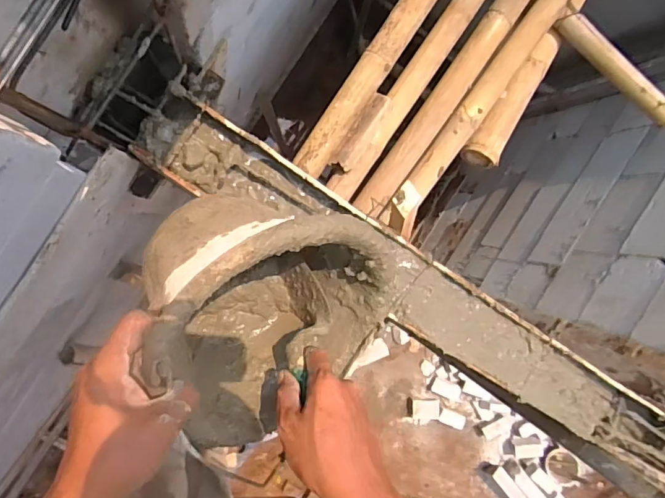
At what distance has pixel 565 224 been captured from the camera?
1.84m

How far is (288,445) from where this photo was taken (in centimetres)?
39.8

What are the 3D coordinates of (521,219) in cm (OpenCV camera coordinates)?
(79.2, -12.4, 209.9)

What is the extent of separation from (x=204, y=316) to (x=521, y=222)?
6.018 feet

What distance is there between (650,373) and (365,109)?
0.93 m

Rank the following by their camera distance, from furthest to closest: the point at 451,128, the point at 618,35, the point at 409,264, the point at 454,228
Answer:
the point at 454,228
the point at 618,35
the point at 451,128
the point at 409,264

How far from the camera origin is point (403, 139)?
1.19 metres

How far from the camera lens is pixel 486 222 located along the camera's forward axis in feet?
7.76

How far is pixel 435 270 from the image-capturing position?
31.14 inches

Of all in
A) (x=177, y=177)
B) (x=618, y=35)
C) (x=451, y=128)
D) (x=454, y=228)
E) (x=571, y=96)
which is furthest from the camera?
(x=454, y=228)

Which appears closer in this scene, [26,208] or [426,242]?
[26,208]

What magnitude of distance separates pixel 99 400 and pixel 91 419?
0.044 feet

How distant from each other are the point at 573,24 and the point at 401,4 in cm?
48.1

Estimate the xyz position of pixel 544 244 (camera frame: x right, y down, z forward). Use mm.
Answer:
(796, -18, 1886)

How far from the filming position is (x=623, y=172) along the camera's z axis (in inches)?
67.93

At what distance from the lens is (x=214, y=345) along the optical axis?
51.9 centimetres

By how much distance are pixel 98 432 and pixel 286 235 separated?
18.8cm

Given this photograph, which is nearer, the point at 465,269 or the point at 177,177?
the point at 177,177

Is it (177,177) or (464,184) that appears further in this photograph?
(464,184)

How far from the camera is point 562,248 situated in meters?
1.79

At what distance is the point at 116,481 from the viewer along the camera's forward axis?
0.31 m

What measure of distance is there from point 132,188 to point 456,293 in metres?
0.58

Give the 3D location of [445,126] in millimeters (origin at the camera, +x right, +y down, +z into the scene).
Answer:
(273, -299, 1192)
